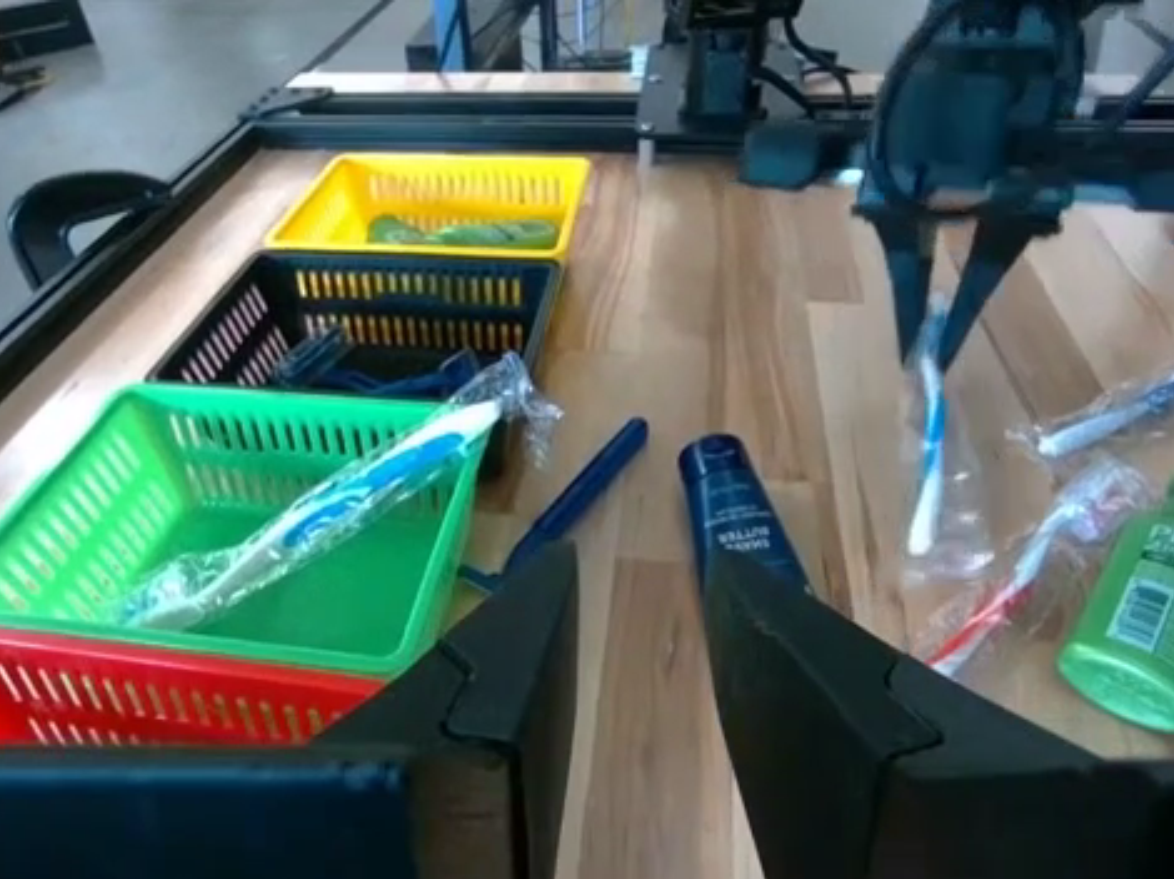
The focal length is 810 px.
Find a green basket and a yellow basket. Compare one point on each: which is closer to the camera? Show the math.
Green basket: at (196, 460), depth ≈ 32.8 cm
Yellow basket: at (440, 191), depth ≈ 48.0 cm
Depths: 32.8 < 48.0
Closer: green basket
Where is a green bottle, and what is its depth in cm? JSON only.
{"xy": [1145, 645], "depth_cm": 24.6}
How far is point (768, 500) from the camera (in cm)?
30.5
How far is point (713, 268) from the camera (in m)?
0.474
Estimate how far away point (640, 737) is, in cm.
25.7
